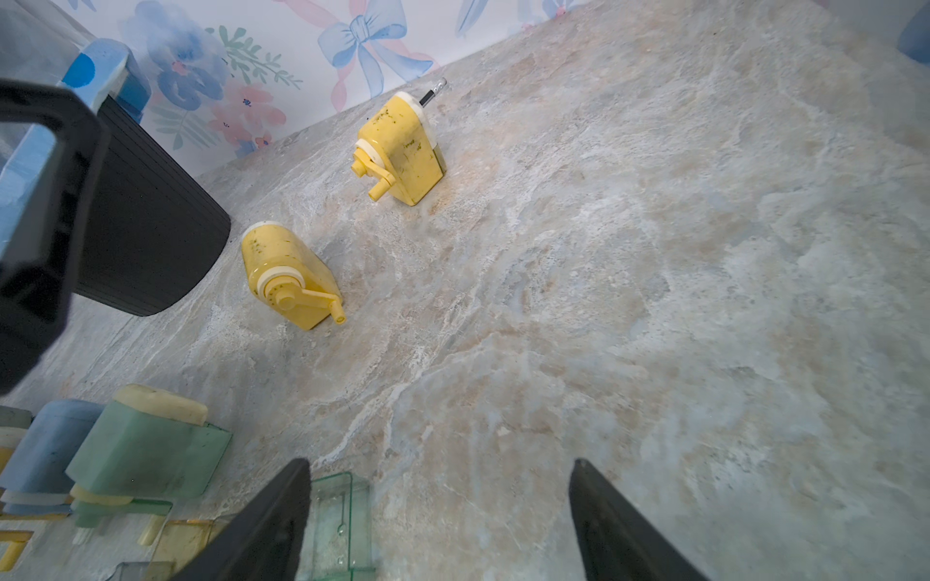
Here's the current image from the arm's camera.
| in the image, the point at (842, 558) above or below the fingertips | below |
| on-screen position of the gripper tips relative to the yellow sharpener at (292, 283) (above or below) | below |
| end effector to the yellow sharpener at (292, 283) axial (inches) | 6.8 |
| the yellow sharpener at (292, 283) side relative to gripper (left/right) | left |
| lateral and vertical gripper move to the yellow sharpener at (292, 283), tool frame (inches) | left 4.9 and down 0.9 |
